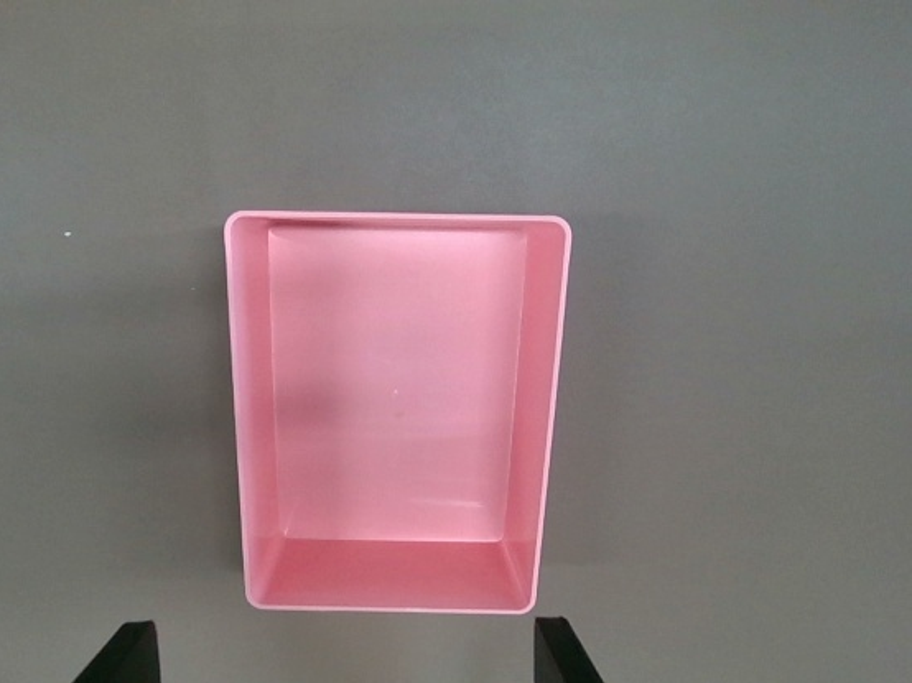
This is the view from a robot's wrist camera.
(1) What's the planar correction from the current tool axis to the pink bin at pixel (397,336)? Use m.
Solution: right by 0.022 and up by 0.067
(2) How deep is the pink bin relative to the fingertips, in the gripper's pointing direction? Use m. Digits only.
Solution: 0.408
